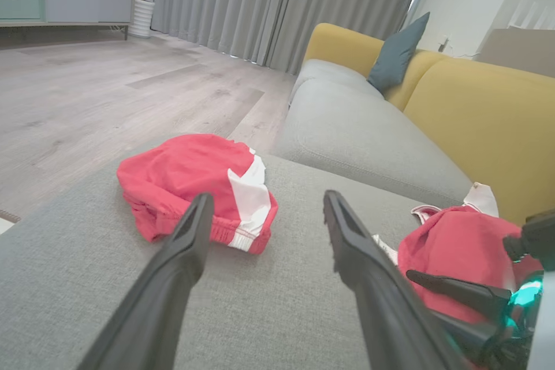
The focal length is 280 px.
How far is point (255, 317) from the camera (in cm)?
23.0
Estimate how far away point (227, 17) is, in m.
3.476
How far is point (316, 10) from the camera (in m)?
3.313
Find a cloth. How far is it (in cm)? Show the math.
Pixel: (198, 164)
Edges: (119, 180), (274, 198)
Span in the image = √((274 - 119)² + (198 - 180)²) = 156 px
Actual span ≈ 16.3 cm
Depth = focal length × actual span / span in the image = 280 × 16.3 / 156 = 29.3 cm
